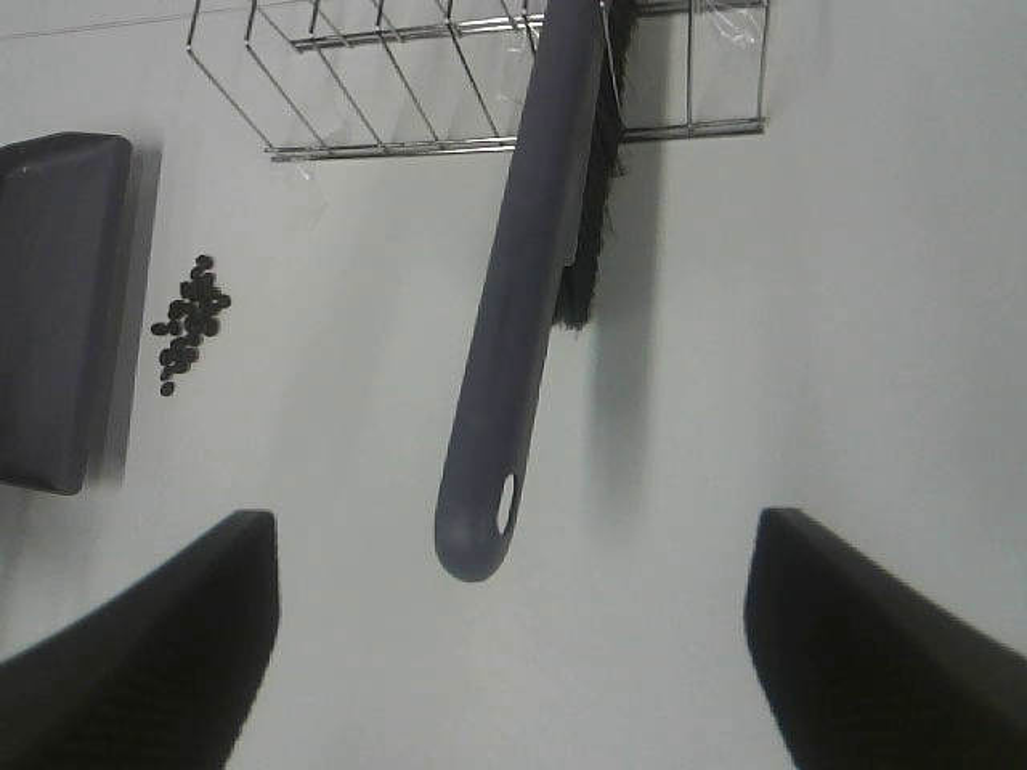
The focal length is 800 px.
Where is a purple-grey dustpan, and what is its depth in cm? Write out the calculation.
Location: (56, 307)
Opposite edges: (66, 133), (66, 494)
Size in pixels = 494 - 133 = 361 px
Actual size ≈ 23.9 cm
Distance from the camera = focal length × actual size / size in pixels = 800 × 23.9 / 361 = 53.0 cm
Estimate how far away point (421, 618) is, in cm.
41.9
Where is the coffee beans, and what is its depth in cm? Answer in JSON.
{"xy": [194, 321], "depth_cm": 49.4}
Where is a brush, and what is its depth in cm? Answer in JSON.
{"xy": [514, 321], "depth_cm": 30.8}
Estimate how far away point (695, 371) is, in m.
0.412
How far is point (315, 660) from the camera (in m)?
0.428
